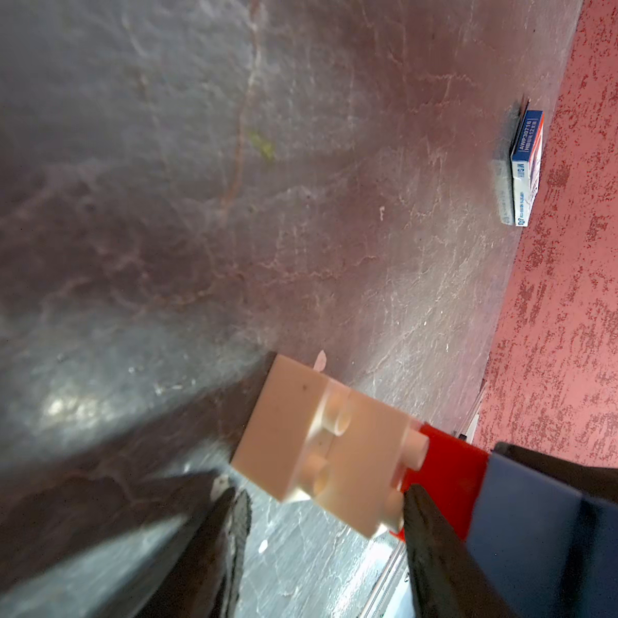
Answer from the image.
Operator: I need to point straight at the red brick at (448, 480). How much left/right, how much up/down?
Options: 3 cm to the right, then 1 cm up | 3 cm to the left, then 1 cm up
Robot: 3 cm to the right, then 1 cm up
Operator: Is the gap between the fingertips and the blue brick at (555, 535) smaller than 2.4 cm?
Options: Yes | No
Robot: No
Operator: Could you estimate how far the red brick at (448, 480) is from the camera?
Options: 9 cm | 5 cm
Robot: 9 cm
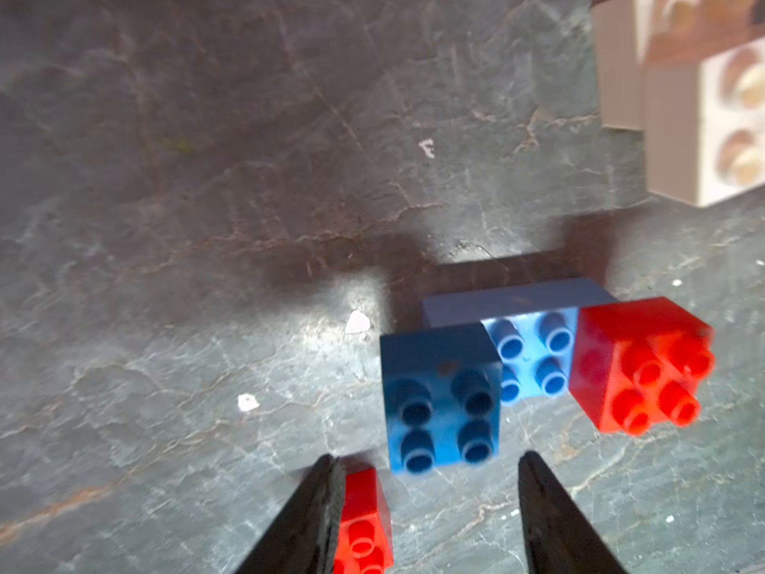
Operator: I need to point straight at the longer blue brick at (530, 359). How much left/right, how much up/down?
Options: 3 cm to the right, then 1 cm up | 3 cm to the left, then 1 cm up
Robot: 3 cm to the right, then 1 cm up
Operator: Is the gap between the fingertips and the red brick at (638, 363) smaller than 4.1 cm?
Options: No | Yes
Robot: No
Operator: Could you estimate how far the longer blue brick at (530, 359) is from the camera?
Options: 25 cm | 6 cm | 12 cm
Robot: 12 cm
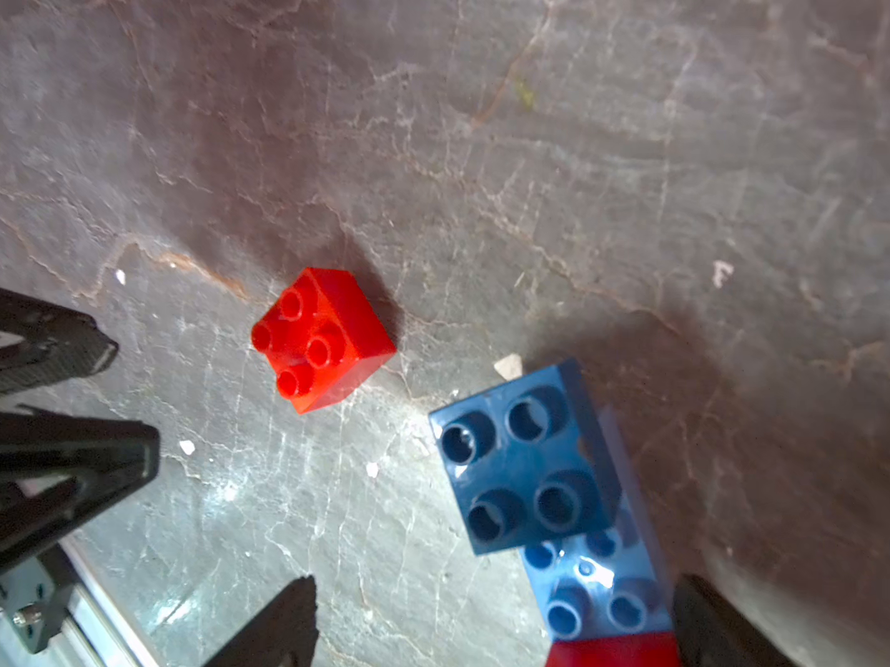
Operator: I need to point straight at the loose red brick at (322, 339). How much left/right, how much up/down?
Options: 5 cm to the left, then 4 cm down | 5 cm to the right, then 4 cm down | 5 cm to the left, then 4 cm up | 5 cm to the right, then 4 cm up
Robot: 5 cm to the left, then 4 cm up
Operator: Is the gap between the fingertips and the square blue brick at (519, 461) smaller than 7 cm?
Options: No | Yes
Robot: Yes
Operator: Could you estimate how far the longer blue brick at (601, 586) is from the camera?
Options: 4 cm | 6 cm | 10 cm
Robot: 10 cm
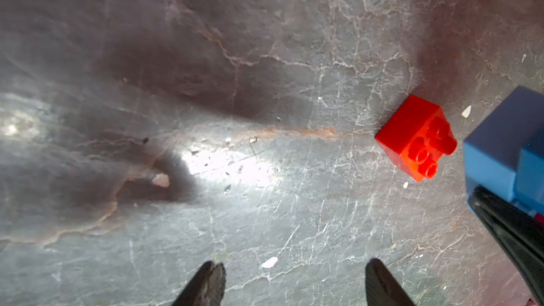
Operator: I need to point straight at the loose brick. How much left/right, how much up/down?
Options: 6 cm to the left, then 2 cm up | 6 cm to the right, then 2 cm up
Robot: 6 cm to the right, then 2 cm up
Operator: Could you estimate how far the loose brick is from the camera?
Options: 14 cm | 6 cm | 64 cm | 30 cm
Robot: 14 cm
